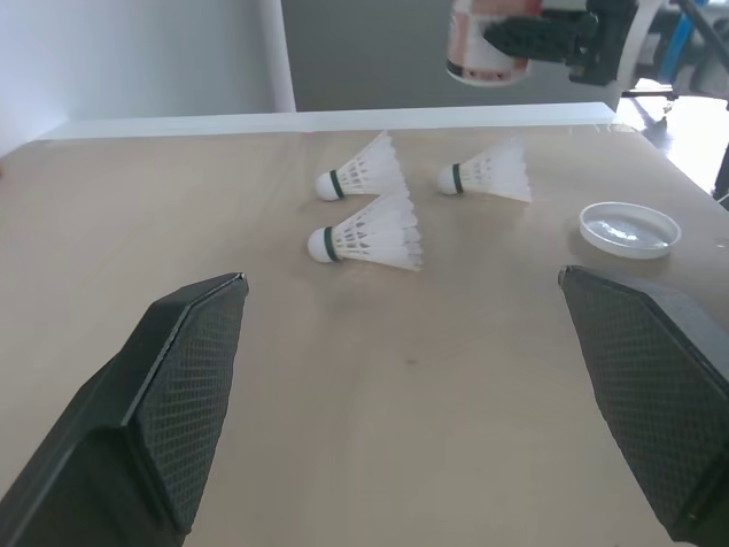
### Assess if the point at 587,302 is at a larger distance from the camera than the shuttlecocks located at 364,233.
no

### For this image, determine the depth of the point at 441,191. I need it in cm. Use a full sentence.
The camera sees the point at 441,191 at a depth of 40.8 centimetres.

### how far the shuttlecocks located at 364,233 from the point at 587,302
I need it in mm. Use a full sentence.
Taking depth into account, the shuttlecocks located at 364,233 and the point at 587,302 are 227 millimetres apart.

